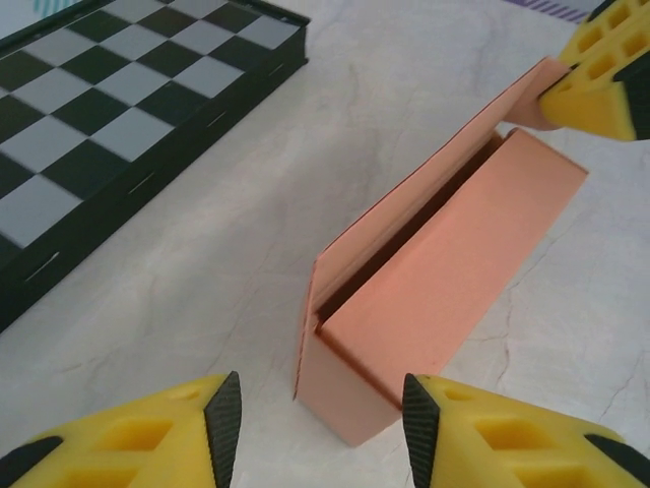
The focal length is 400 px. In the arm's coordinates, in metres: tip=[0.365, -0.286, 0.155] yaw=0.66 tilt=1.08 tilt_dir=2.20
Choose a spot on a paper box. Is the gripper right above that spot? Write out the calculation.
Paper box: at (404, 284)
Where the gripper would land: (308, 468)
Error right in the picture ≈ 0.032 m
Error up in the picture ≈ 0.048 m
Picture right, in the arm's axes = (cos(yaw), sin(yaw)) = (cos(0.66), sin(0.66)) = (0.790, 0.613)
Picture up, in the arm's axes = (-sin(yaw), cos(yaw)) = (-0.613, 0.790)
Move = error right * picture right + error up * picture up = 0.032 * (0.790, 0.613) + 0.048 * (-0.613, 0.790) = (-0.004, 0.058) m
Goal = tip + move = (0.365, -0.286) + (-0.004, 0.058) = (0.361, -0.228) m
Distance to move = sqrt((-0.004)^2 + 0.058^2) = 0.058 m
Lined up (within 0.02 m)? 0.058 >= 0.02, so no
